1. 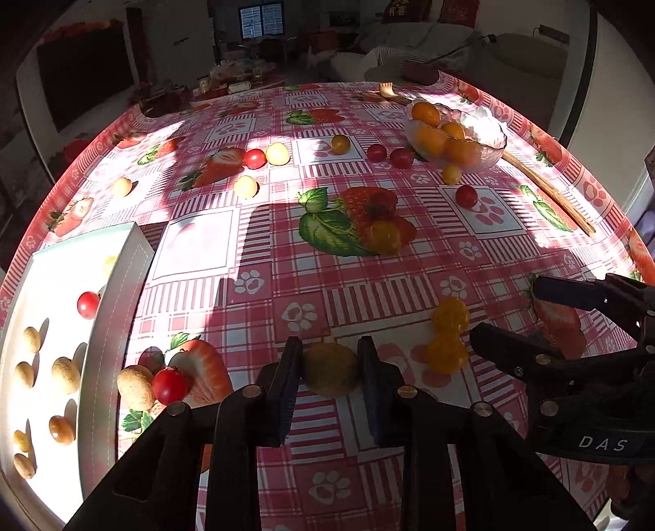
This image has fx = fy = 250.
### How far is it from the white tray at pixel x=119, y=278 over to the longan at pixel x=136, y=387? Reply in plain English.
That's roughly 7.4 centimeters.

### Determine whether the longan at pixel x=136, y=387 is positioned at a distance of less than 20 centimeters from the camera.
Yes.

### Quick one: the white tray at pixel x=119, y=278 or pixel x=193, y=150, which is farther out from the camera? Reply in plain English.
It would be pixel x=193, y=150.

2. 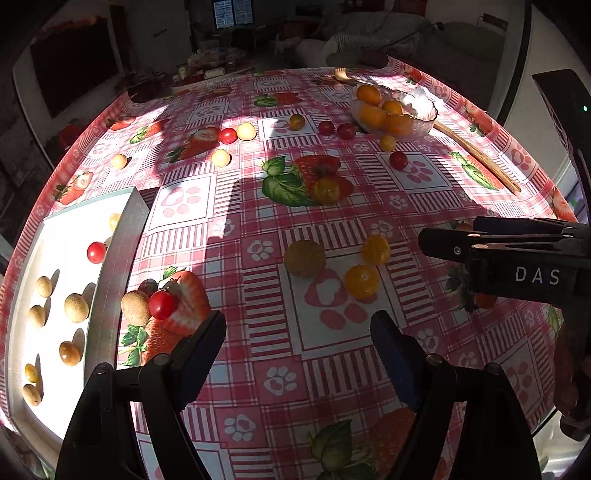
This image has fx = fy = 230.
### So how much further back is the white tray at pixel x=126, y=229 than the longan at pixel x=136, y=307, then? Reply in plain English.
The white tray at pixel x=126, y=229 sits 3.3 centimeters further back.

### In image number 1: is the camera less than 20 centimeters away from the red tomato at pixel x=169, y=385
Yes.

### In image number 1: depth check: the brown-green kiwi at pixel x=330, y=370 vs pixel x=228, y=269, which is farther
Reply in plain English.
Pixel x=228, y=269 is farther.

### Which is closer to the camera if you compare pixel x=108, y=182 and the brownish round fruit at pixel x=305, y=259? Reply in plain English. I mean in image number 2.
That's the brownish round fruit at pixel x=305, y=259.

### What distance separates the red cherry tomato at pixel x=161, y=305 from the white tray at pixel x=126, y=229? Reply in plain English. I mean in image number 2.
Close to 8.4 centimeters.

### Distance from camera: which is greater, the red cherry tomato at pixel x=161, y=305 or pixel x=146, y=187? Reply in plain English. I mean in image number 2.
That's pixel x=146, y=187.

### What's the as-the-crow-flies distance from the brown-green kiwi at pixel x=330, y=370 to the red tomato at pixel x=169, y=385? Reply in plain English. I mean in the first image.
That's roughly 8.2 centimeters.

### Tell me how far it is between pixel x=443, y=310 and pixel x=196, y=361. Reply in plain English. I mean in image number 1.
Somewhere around 13.6 centimeters.

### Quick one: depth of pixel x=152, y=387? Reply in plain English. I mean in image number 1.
Its depth is about 9.9 centimeters.

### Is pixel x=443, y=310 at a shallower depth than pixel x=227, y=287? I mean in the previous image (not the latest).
Yes.

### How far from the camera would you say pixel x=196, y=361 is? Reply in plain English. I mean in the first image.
12.2 centimeters from the camera.

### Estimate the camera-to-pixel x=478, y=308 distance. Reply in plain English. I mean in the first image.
Close to 13.8 centimeters.

